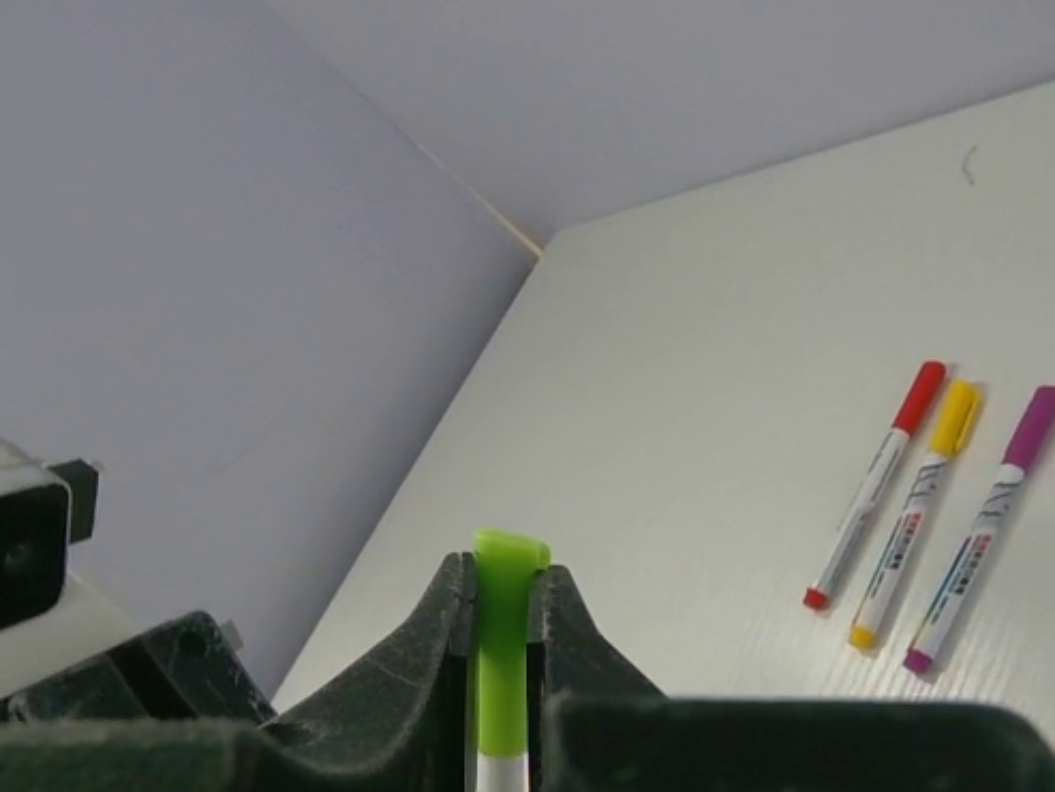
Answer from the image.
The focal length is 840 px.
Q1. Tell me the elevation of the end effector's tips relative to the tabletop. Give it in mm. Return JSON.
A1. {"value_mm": 242}

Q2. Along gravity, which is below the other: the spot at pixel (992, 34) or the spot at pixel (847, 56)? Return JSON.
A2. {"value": "spot at pixel (992, 34)"}

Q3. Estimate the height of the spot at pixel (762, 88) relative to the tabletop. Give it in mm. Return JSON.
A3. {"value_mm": 62}

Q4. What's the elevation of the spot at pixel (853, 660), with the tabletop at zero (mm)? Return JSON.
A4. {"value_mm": 0}

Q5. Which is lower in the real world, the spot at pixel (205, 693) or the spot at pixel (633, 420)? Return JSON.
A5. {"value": "spot at pixel (633, 420)"}

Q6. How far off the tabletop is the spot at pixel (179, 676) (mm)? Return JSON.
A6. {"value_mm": 255}

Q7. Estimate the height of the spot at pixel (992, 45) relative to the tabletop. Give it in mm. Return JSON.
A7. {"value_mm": 30}

